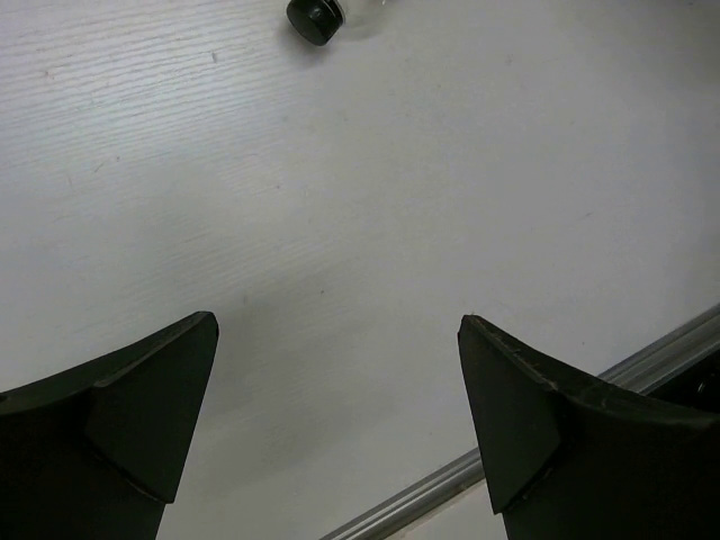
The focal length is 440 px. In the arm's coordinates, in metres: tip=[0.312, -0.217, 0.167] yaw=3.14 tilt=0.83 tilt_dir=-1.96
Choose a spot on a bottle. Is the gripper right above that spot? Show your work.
Bottle: pixel (316, 19)
Going straight down, the gripper lands at: (257, 271)
Offset right in the picture ≈ 0.031 m
Offset up in the picture ≈ 0.146 m
Picture right, in the arm's axes = (cos(yaw), sin(yaw)) = (cos(3.14), sin(3.14)) = (-1.000, 0.002)
Picture up, in the arm's axes = (-sin(yaw), cos(yaw)) = (-0.002, -1.000)
Move = offset right · picture right + offset up · picture up = 0.031 · (-1.000, 0.002) + 0.146 · (-0.002, -1.000) = (-0.031, -0.146) m
New position = tip + move = (0.312, -0.217) + (-0.031, -0.146) = (0.281, -0.363) m
Distance to move = √((-0.031)² + (-0.146)²) = 0.149 m
Lined up (within 0.02 m)? 0.149 ≥ 0.02, so no
